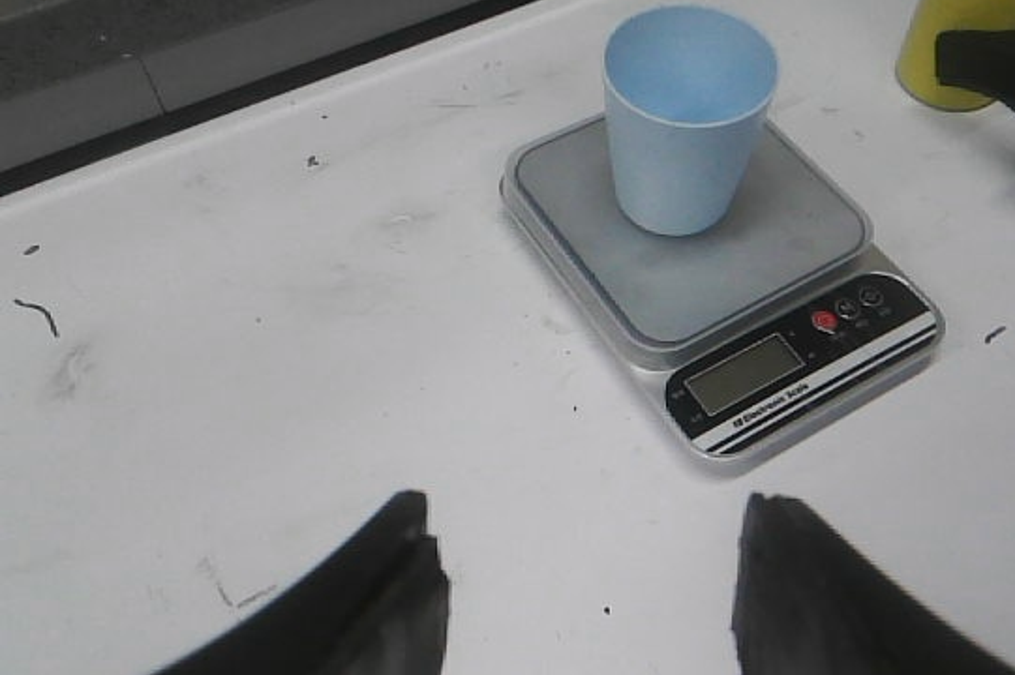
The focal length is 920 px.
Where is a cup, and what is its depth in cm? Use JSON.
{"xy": [689, 70], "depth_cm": 42.3}
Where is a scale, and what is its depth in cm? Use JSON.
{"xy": [760, 325], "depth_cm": 43.1}
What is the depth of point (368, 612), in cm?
8.9
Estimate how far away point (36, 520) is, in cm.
39.1
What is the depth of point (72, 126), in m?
0.492
